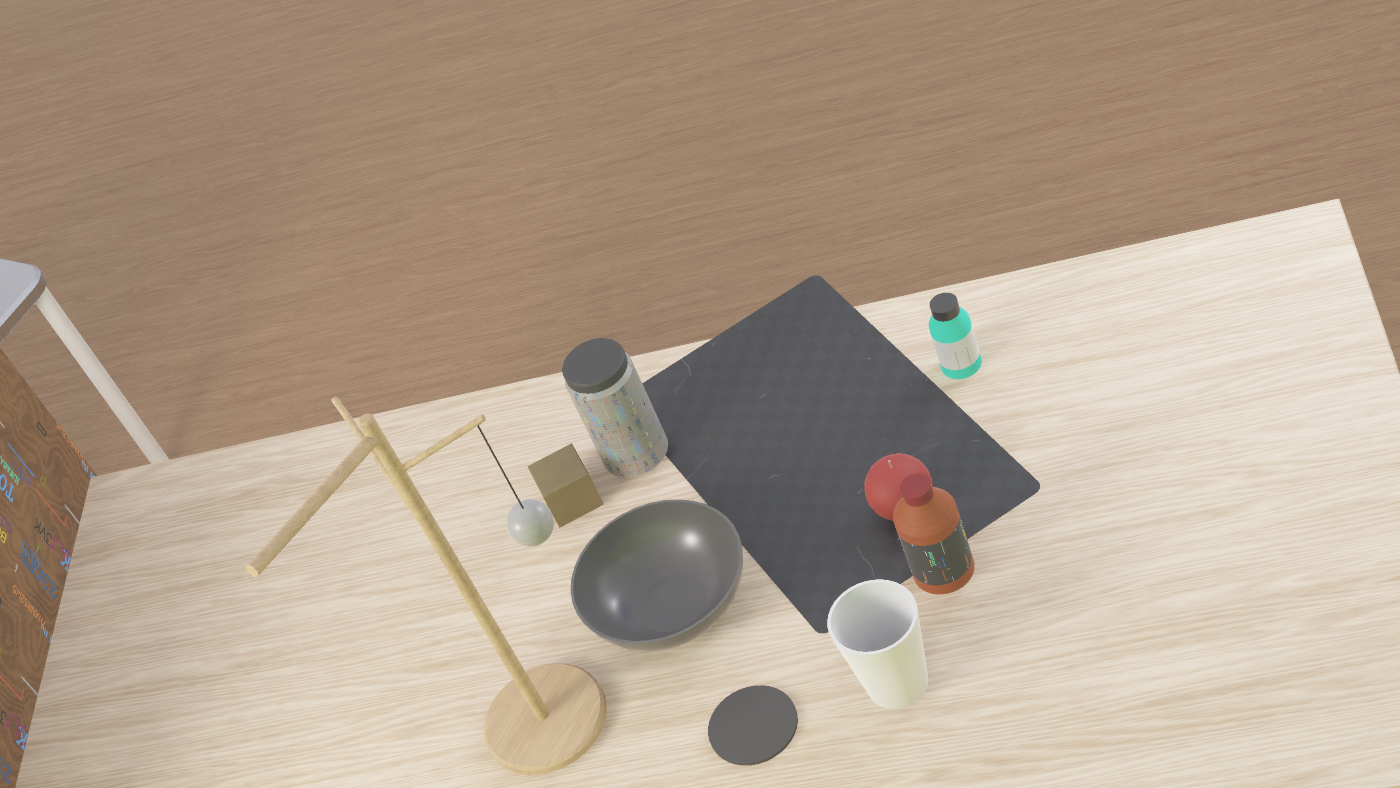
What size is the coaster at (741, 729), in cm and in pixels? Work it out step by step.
True span ≈ 8.8 cm
Edge pixels: (711, 745), (793, 704)
Apparent span = √((793 - 711)² + (745 - 704)²) = 92 px
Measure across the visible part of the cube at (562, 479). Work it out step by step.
True span ≈ 7.3 cm
Edge pixels: (550, 455), (581, 515)
Apparent span = √((581 - 550)² + (515 - 455)²) = 68 px
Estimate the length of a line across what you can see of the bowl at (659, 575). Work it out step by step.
True span ≈ 18.0 cm
Edge pixels: (579, 616), (738, 536)
Apparent span = √((738 - 579)² + (616 - 536)²) = 178 px
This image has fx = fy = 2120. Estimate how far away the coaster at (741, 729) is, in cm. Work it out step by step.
Distance from the camera = focal length · true span / apparent span = 2120 · 8.8 / 92 = 202.8 cm
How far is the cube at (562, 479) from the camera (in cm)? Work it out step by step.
Distance from the camera = focal length · true span / apparent span = 2120 · 7.3 / 68 = 227.6 cm
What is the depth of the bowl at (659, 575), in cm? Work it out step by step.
Distance from the camera = focal length · true span / apparent span = 2120 · 18.0 / 178 = 214.4 cm
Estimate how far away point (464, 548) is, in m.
2.306
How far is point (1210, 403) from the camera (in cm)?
214.1
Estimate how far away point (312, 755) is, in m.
2.170
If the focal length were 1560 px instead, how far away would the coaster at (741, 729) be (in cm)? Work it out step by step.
Distance from the camera = focal length · true span / apparent span = 1560 · 8.8 / 92 = 149.2 cm
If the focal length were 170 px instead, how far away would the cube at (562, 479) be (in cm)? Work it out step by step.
Distance from the camera = focal length · true span / apparent span = 170 · 7.3 / 68 = 18.2 cm
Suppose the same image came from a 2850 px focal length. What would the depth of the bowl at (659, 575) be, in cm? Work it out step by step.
Distance from the camera = focal length · true span / apparent span = 2850 · 18.0 / 178 = 288.2 cm
